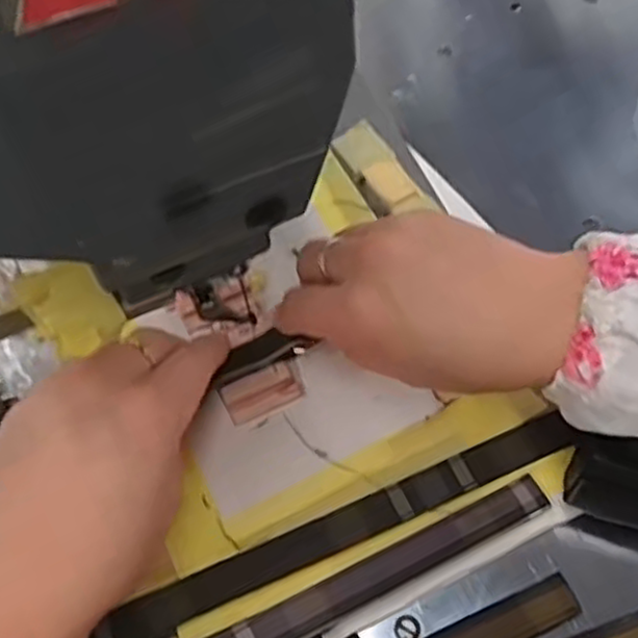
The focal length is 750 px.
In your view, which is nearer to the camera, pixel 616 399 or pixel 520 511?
pixel 616 399

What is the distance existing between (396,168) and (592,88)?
13.1cm

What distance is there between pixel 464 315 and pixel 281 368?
100 millimetres

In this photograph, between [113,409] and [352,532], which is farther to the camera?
[352,532]

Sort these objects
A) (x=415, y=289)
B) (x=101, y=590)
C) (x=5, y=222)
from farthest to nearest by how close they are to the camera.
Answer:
1. (x=415, y=289)
2. (x=101, y=590)
3. (x=5, y=222)

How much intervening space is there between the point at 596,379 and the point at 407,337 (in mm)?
65

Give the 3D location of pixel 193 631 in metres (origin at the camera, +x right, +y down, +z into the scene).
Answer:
(-0.045, 0.112, 0.269)

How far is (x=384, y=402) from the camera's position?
0.32 meters

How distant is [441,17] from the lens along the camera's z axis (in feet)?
1.50

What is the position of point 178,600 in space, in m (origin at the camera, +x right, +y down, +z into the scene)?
(-0.051, 0.103, 0.276)

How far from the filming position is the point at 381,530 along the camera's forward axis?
283 mm

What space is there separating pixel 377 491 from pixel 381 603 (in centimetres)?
4.1

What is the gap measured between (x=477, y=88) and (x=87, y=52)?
1.020ft

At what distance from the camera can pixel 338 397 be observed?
324 millimetres

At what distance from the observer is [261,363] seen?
0.33m

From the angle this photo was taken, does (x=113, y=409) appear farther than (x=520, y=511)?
No

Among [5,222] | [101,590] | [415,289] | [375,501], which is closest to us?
[5,222]

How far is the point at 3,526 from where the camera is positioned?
0.24 m

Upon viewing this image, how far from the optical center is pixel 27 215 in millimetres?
192

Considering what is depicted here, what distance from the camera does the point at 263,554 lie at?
0.932 ft

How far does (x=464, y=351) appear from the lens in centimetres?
25.9

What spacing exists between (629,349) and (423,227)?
85mm

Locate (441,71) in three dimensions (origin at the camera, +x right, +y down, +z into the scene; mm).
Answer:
(72, -144, 440)
